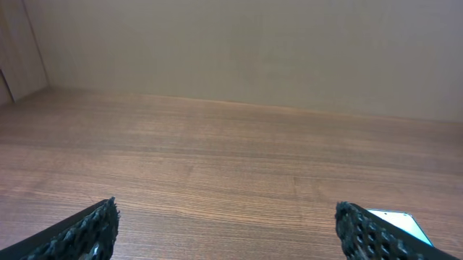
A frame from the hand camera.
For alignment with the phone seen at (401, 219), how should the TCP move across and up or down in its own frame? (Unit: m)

right 0.229 m and down 0.174 m

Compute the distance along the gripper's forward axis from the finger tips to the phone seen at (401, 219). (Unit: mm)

158 mm

